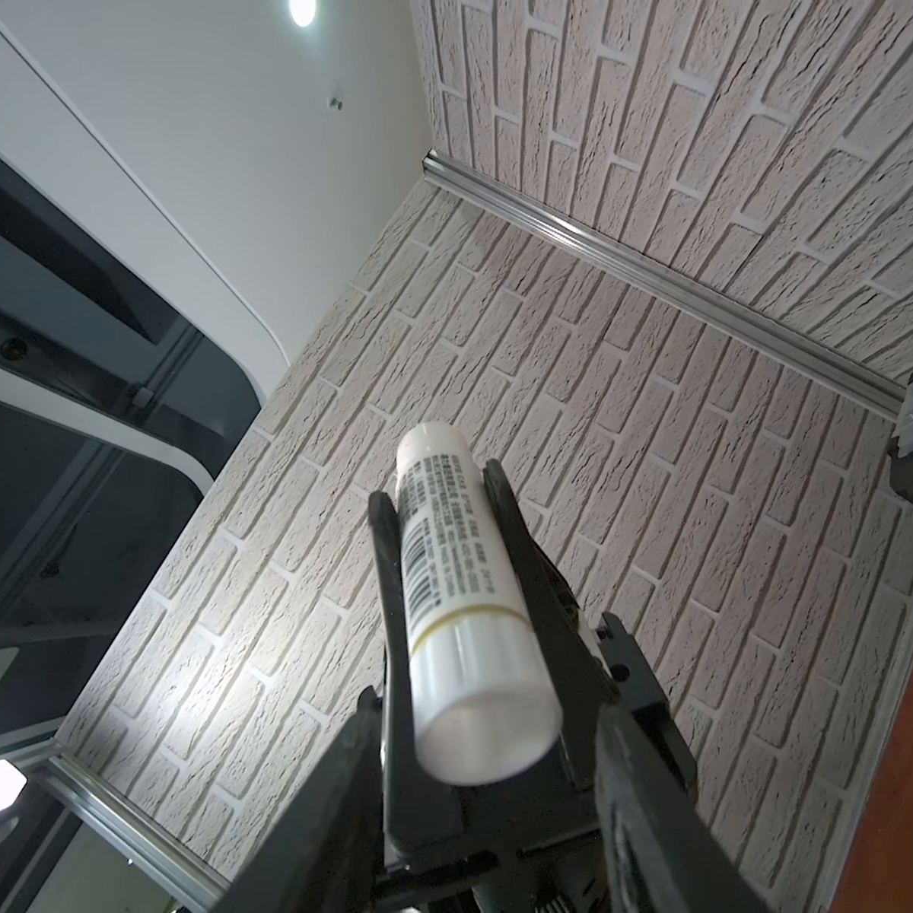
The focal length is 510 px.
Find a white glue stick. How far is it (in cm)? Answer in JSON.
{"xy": [488, 708], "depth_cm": 8.2}
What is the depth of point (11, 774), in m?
0.64
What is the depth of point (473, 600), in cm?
9.4
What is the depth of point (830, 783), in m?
0.69
